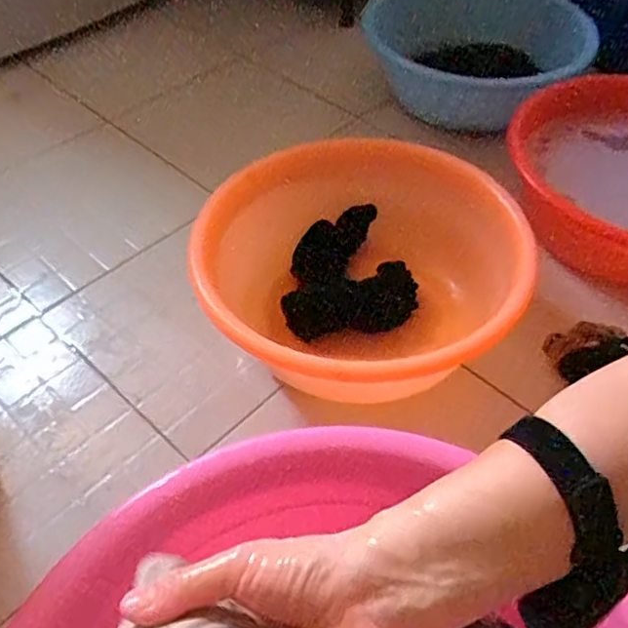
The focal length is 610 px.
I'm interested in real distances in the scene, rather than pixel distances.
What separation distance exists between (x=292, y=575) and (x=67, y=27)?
43.19 inches

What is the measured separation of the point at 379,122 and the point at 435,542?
902 mm

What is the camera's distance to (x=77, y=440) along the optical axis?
672 mm

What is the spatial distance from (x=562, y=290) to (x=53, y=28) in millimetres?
961

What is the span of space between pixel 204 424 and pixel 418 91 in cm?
61.0

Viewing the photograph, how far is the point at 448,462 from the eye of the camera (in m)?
0.460

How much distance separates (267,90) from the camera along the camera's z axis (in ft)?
3.727

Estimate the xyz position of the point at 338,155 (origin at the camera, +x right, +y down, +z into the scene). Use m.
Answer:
(0.032, -0.201, 0.774)

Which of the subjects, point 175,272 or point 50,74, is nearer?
point 175,272

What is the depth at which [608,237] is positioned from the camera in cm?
72.8

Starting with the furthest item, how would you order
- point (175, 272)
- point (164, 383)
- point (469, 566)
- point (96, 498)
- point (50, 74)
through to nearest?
point (50, 74), point (175, 272), point (164, 383), point (96, 498), point (469, 566)

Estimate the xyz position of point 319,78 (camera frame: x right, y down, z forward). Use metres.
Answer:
(0.010, -0.406, 1.057)

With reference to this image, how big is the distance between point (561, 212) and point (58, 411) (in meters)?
0.631

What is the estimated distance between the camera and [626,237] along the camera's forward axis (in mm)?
721

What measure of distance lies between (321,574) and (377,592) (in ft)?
0.090

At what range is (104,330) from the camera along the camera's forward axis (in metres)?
0.755

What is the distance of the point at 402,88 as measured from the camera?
37.69 inches

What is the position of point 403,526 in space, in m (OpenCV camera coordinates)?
(0.043, 0.101, 0.284)

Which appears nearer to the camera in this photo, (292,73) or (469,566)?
(469,566)

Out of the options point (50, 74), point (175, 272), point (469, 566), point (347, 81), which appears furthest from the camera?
point (50, 74)

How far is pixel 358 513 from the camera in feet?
1.644

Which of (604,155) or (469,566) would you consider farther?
(604,155)

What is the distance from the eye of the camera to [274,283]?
2.432ft
